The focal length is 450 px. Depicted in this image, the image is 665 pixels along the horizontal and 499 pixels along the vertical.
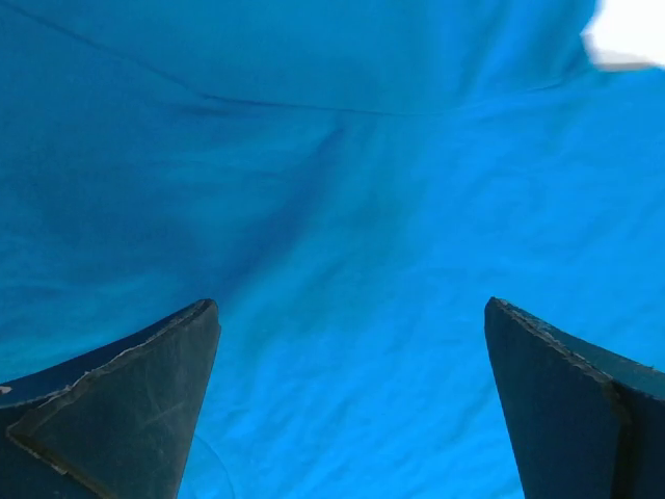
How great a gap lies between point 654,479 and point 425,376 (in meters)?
0.160

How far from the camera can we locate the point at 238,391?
187 millimetres

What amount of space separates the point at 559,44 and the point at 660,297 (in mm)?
177

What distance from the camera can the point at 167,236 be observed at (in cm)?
15.5

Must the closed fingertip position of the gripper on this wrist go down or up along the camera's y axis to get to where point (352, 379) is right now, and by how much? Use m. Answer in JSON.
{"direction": "down", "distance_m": 0.040}

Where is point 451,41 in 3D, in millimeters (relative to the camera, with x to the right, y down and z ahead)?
(44, -76, 162)

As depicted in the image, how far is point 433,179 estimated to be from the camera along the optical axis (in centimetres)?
18.1

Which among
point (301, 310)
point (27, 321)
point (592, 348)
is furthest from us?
point (301, 310)

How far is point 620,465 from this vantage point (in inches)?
2.75

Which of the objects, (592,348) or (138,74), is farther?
(138,74)

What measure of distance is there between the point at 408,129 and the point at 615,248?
145 mm

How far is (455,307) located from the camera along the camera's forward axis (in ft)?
0.688

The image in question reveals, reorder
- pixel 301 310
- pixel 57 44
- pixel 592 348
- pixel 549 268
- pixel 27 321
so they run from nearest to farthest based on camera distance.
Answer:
pixel 592 348
pixel 57 44
pixel 27 321
pixel 301 310
pixel 549 268

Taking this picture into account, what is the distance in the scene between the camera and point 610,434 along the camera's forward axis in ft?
0.239

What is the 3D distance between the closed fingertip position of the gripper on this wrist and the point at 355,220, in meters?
0.041

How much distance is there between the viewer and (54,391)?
2.99 inches

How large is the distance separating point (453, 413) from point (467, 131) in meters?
0.148

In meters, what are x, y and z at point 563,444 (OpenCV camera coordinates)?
(0.048, 0.040, 0.090)

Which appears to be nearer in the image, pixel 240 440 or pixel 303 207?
pixel 303 207

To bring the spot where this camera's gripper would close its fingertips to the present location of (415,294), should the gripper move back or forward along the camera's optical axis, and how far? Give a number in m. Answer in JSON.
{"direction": "forward", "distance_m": 0.050}

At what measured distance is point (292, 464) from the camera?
8.33 inches

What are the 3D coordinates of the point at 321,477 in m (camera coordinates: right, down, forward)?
(-0.005, 0.114, 0.223)

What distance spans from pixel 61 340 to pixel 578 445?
157 millimetres

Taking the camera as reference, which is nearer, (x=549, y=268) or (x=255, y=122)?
(x=255, y=122)

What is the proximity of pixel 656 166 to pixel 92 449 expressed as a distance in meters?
0.262

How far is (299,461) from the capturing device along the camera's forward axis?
8.38 inches

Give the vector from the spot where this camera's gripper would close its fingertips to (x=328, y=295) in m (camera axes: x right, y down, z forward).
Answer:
(-0.008, -0.001, 0.036)
